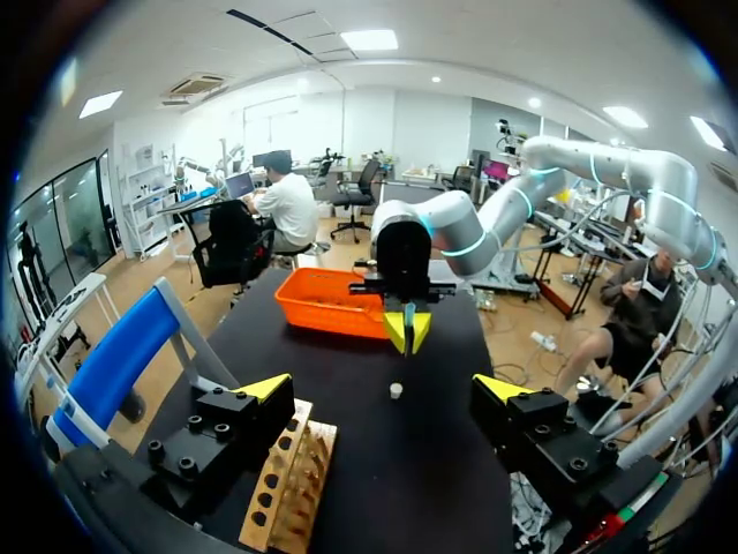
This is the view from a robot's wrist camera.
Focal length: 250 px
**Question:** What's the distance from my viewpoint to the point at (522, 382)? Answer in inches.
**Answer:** Around 50.8 inches.

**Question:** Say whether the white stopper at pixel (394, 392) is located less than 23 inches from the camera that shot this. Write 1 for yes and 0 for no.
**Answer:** 1

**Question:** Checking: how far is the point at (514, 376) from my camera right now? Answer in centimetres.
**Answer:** Around 133.6 centimetres.

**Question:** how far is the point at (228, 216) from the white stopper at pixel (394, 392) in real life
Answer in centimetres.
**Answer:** Around 128.4 centimetres.

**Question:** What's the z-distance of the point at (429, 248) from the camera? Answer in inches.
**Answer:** Around 12.0 inches.

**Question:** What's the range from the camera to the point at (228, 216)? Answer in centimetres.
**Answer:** Around 114.0 centimetres.

